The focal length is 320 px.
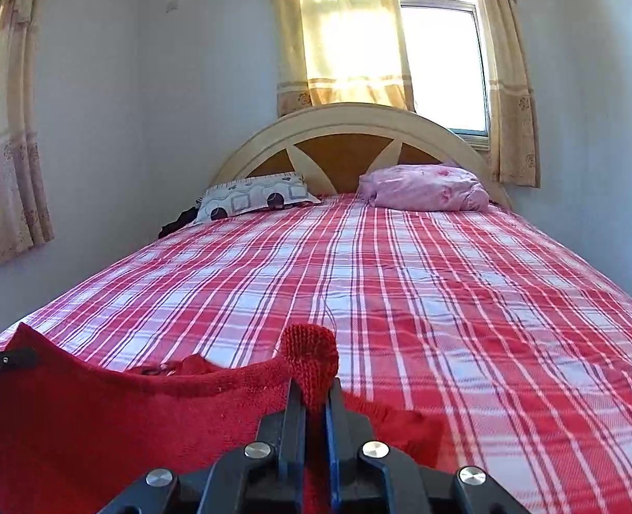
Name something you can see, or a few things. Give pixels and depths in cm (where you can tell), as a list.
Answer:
- curved headboard (349,150): 173.3 cm
- pink pillow (421,189): 129.0 cm
- red panel (111,429)

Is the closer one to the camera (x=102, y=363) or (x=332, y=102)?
(x=102, y=363)

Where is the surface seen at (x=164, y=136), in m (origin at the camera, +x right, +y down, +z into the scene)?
(-1.044, -0.881, 1.957)

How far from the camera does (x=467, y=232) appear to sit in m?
0.941

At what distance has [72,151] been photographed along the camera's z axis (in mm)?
1385

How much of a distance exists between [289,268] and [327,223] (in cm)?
44.6

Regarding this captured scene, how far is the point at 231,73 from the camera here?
69.56 inches

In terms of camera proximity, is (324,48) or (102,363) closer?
(102,363)

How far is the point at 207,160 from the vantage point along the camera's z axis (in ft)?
6.419

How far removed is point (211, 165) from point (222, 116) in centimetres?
33.3

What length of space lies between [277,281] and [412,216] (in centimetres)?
67.3

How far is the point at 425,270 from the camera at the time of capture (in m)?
0.651

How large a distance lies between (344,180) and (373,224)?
81.1 centimetres

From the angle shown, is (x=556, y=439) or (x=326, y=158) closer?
(x=556, y=439)

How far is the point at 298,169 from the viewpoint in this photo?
1.830 meters

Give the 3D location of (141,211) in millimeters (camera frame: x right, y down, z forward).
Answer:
(-1227, -357, 2010)

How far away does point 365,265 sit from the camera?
705 millimetres

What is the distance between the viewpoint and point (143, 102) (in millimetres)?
1907
